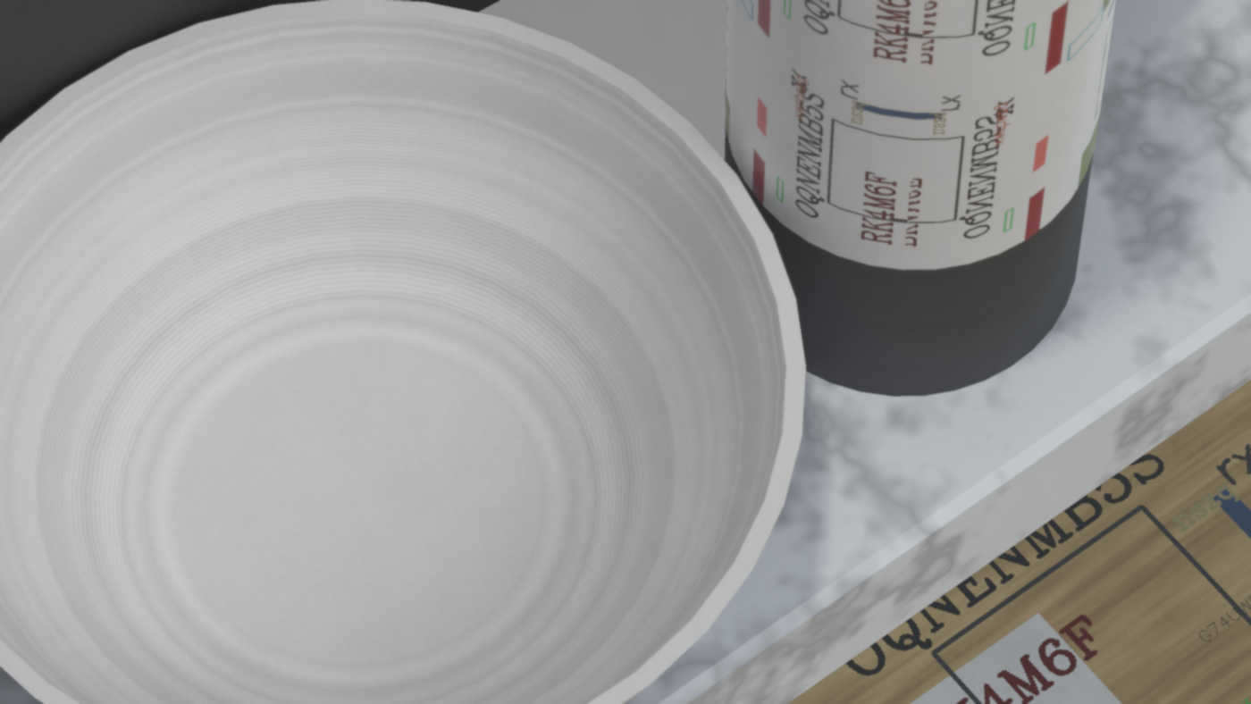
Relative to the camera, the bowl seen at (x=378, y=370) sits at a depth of 0.798 m.
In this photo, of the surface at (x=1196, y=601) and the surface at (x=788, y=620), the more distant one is the surface at (x=1196, y=601).
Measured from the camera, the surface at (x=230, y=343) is 0.800 m away.
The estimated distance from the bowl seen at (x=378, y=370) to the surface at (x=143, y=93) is 0.060 m.
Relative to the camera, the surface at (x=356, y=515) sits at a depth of 0.784 m.
